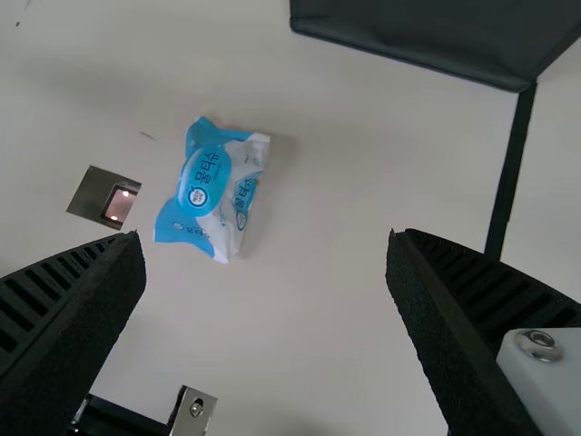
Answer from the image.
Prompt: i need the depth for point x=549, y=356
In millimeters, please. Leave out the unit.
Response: 59

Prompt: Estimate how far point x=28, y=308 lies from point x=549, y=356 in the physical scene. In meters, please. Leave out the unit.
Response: 0.101

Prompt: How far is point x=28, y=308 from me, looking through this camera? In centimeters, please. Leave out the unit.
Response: 7.6

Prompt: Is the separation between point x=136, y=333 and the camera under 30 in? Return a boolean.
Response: true

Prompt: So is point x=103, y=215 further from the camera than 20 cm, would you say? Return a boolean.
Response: true

